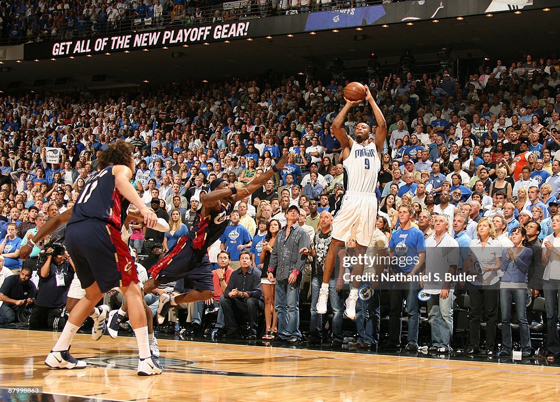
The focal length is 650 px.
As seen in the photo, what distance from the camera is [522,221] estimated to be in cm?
914

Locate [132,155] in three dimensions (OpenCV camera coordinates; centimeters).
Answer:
(-143, -44, 634)

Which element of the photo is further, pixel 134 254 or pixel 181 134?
pixel 181 134

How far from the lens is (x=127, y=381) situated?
5.55 metres

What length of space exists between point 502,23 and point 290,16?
5.69 m

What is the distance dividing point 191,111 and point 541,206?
1289cm

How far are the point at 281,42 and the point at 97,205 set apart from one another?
14.8 m

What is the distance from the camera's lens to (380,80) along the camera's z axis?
66.5 feet

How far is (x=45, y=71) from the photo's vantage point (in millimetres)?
25297

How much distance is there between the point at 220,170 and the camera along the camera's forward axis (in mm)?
15367

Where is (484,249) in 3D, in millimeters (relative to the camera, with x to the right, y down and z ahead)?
(2768, 654, 8852)

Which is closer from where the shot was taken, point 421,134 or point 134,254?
point 134,254

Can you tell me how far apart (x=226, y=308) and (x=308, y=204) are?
2.52m

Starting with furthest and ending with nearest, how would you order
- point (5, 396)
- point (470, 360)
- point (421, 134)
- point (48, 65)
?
point (48, 65) → point (421, 134) → point (470, 360) → point (5, 396)

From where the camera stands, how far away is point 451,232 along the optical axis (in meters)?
10.2

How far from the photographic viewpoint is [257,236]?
1138 cm

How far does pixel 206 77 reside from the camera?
2469 cm

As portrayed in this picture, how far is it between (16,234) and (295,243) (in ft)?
20.8

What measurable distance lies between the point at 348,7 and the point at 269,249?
9472 millimetres

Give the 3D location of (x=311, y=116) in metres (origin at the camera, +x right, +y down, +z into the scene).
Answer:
(0.83, -2.25, 17.30)

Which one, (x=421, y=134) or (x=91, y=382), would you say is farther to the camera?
(x=421, y=134)

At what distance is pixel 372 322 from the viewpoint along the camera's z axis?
30.6 ft

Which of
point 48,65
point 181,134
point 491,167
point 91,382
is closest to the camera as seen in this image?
point 91,382
